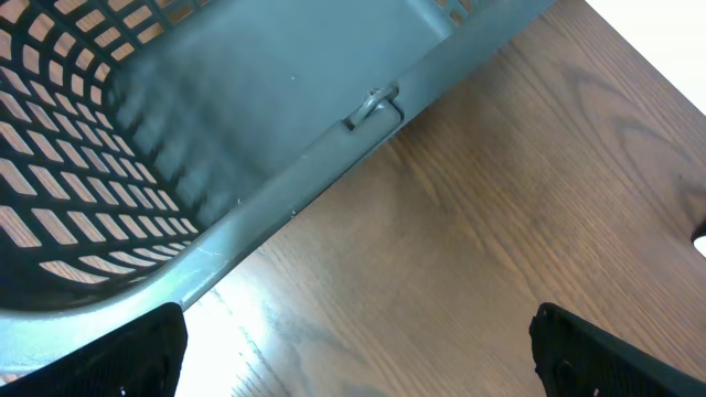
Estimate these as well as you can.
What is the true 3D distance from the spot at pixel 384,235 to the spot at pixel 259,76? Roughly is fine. 23 cm
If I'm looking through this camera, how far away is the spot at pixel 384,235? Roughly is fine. 41 cm
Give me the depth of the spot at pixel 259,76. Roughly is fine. 40 cm
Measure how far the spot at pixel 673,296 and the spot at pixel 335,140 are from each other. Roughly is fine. 51 cm
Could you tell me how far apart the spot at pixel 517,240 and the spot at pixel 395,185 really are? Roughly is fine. 16 cm
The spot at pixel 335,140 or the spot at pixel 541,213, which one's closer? The spot at pixel 335,140
